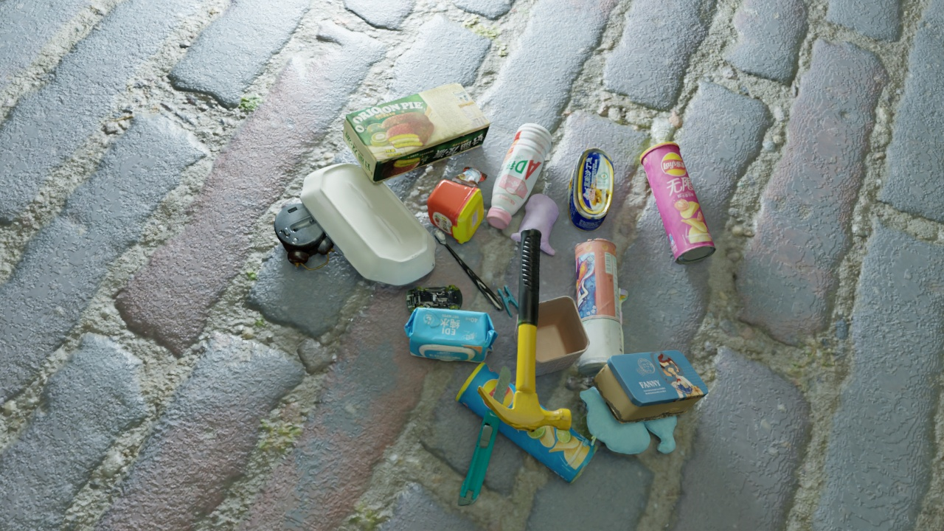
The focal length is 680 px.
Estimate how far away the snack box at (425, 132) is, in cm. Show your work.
Opposite edges: (352, 152), (479, 107)
Actual span across the view ≈ 23.7 cm
Span in pixels = √((479 - 352)² + (152 - 107)²) = 135 px
Distance = focal length · actual span / span in pixels = 680 · 23.7 / 135 = 119.4 cm
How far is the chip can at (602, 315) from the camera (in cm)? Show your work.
Opposite edges: (593, 239), (595, 374)
Actual span across the view ≈ 21.7 cm
Span in pixels = √((595 - 593)² + (374 - 239)²) = 135 px
Distance = focal length · actual span / span in pixels = 680 · 21.7 / 135 = 109.3 cm
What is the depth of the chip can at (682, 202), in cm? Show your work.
Opposite edges: (656, 144), (698, 260)
Actual span across the view ≈ 21.6 cm
Span in pixels = √((698 - 656)² + (260 - 144)²) = 123 px
Distance = focal length · actual span / span in pixels = 680 · 21.6 / 123 = 119.4 cm
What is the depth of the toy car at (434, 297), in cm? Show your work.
Opposite edges: (406, 300), (462, 296)
Actual span across the view ≈ 9.2 cm
Span in pixels = √((462 - 406)² + (300 - 296)²) = 56 px
Distance = focal length · actual span / span in pixels = 680 · 9.2 / 56 = 111.7 cm
